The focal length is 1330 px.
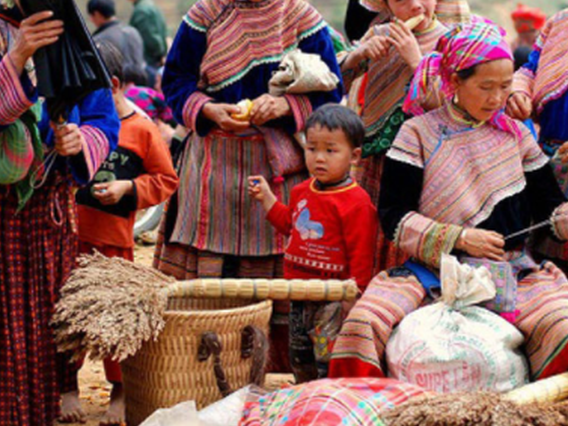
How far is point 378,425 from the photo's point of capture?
14.2 ft

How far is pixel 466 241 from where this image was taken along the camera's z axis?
196 inches

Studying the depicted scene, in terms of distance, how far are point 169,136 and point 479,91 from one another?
654 centimetres

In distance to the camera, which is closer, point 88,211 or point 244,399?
point 244,399

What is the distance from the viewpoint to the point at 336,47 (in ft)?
21.0

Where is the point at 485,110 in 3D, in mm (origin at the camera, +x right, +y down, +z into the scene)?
(783, -397, 5127)

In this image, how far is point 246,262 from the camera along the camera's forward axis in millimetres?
5931

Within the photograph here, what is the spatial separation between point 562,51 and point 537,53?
9.0 inches

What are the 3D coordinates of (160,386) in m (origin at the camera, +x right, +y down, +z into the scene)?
(-0.46, 0.65, 4.99)

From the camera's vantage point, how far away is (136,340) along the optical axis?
15.7 ft

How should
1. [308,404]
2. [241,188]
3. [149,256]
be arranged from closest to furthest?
[308,404] < [241,188] < [149,256]

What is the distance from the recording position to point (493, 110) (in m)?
5.13

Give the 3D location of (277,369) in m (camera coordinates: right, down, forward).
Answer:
(-0.03, 0.69, 5.88)

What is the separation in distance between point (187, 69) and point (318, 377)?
1.55m

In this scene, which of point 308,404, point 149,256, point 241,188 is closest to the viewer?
point 308,404

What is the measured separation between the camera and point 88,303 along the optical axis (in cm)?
490

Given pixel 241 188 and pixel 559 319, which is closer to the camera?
pixel 559 319

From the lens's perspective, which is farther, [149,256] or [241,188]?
[149,256]

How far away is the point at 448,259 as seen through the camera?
4.86m

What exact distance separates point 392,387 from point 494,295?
25.8 inches

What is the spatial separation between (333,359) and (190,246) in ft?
4.02

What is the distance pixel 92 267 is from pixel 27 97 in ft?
2.48

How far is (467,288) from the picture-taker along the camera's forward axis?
4.82m
